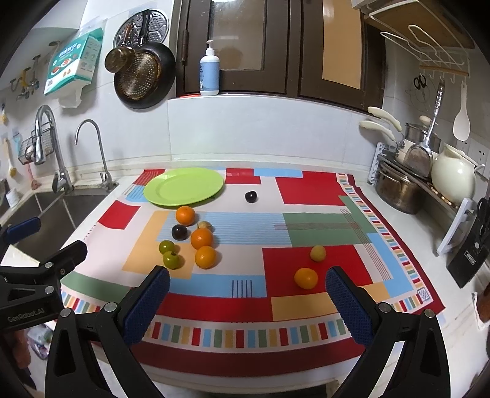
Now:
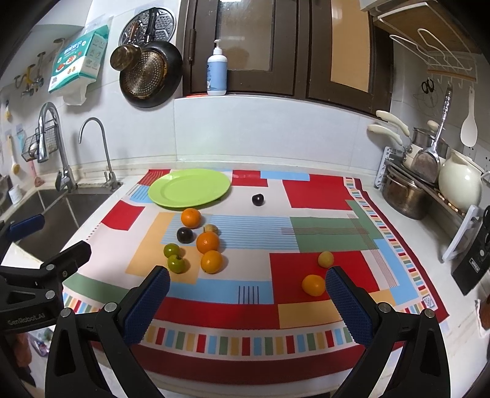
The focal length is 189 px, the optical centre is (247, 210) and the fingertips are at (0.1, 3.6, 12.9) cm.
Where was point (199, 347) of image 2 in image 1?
[194, 340]
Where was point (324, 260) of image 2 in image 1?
[316, 254]
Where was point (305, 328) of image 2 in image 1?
[298, 320]
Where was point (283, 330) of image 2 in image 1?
[276, 323]
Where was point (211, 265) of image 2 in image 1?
[205, 260]
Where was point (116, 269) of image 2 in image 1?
[113, 267]
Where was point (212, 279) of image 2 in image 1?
[207, 274]
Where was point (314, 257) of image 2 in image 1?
[307, 251]
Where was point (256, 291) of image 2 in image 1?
[249, 285]
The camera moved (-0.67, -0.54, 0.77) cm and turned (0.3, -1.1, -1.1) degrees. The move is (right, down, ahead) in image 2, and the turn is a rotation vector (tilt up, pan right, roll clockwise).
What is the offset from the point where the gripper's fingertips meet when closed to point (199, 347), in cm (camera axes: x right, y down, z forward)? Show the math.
Match in image 1: (194, 340)
Lens distortion: too large to triangulate
Depth ≈ 17.9 cm
Right of the camera ≈ -5.8 cm
Down from the camera ≈ 16.5 cm
Offset = (right, down, depth) − fingertips = (-5.8, 16.5, 17.9) − (0.1, 3.6, 12.9) = (-5.9, 12.9, 5.0) cm
Would closing now pinch that exact spot? no
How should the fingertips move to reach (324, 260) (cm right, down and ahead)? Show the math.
Match in image 1: (316, 254)
Lens distortion: small
With the camera's turn undone = (316, 254) rotated by (-0.3, 1.1, 1.1) degrees = (319, 257)
Parallax in x = 319 − 324 = -5 px, too small to triangulate
Depth ≈ 28.4 cm
Right of the camera ≈ 12.6 cm
Down from the camera ≈ 8.2 cm
Offset = (right, down, depth) − fingertips = (12.6, 8.2, 28.4) − (0.1, 3.6, 12.9) = (12.5, 4.6, 15.5) cm
Would closing now pinch that exact spot? no
